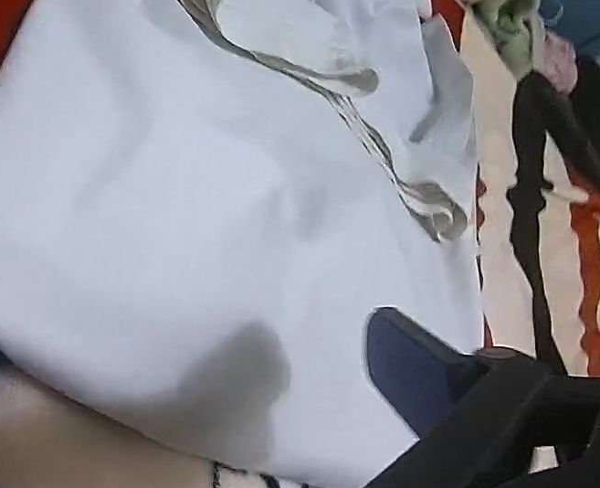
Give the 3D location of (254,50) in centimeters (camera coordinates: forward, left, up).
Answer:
(25.5, 1.7, 7.4)

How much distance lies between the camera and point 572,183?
856 millimetres

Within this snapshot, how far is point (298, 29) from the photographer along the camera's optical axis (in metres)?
0.277

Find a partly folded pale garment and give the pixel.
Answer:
(178,156)

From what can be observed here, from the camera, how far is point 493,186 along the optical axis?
0.594 m

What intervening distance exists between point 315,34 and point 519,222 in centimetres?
41.8

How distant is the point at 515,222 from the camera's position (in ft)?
2.061

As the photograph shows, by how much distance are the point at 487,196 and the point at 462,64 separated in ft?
0.552

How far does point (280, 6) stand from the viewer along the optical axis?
27.5cm

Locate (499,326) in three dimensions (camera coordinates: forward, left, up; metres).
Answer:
(0.495, -0.150, -0.064)

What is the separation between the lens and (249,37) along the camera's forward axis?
0.256 m

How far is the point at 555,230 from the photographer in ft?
2.422

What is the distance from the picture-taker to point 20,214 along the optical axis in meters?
0.142
